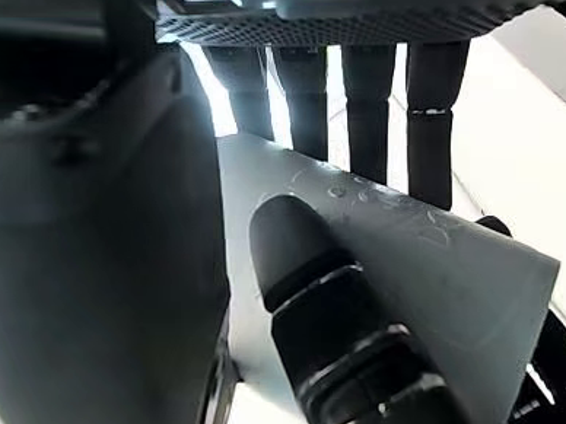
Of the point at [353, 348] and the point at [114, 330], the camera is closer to the point at [114, 330].
